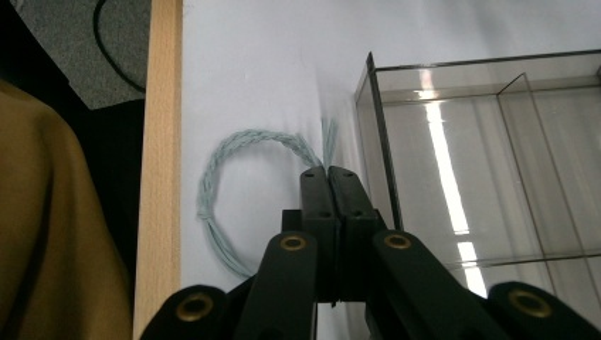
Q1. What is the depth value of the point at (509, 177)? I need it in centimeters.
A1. 13.3 centimeters

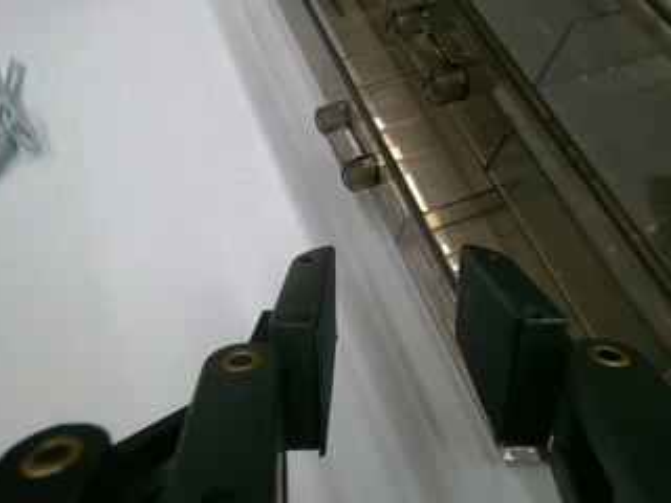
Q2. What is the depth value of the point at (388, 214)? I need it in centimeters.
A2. 16.3 centimeters

